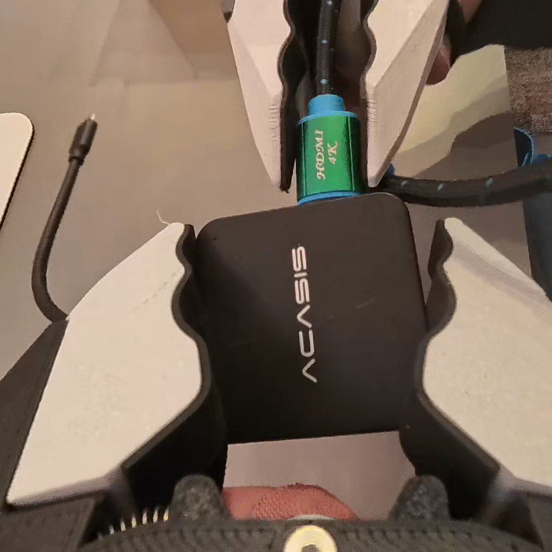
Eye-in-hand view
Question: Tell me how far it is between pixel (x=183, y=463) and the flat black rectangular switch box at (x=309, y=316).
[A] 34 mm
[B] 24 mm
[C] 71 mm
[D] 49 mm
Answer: D

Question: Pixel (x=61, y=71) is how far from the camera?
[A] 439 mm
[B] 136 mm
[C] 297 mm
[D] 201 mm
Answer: A

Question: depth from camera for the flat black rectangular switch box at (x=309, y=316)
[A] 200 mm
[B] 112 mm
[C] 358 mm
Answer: B

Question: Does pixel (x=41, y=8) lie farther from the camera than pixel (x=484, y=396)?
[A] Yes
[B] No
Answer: A

